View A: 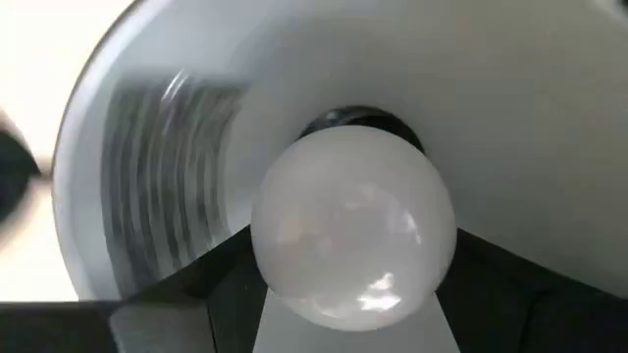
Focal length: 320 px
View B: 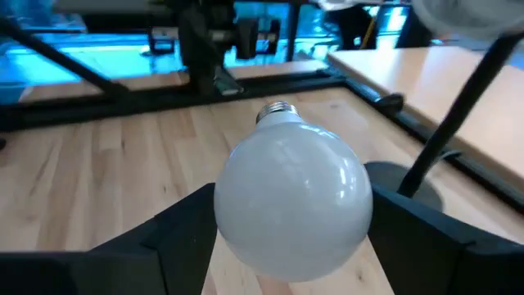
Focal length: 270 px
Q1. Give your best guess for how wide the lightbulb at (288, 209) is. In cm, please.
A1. 5.2 cm.

